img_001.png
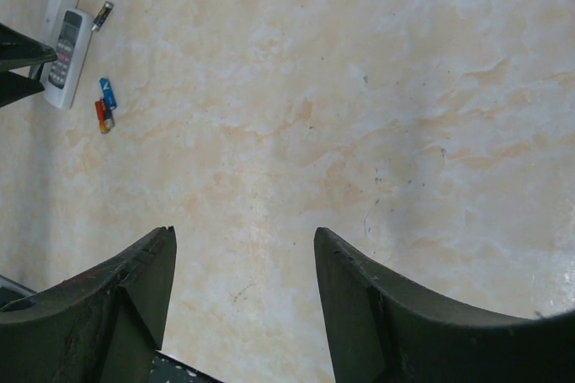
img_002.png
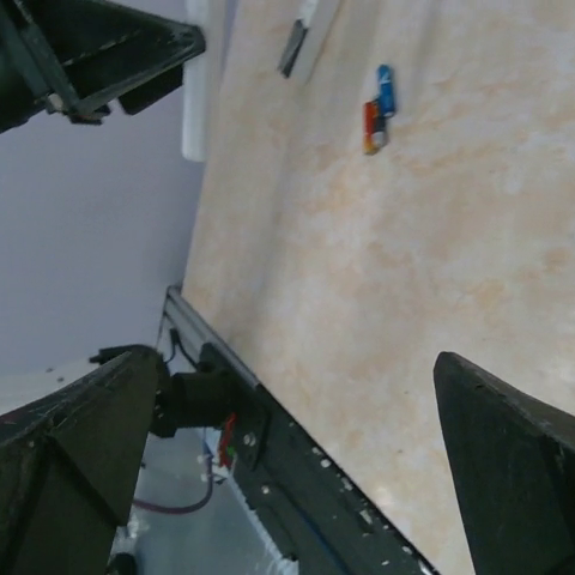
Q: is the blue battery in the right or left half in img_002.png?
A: right
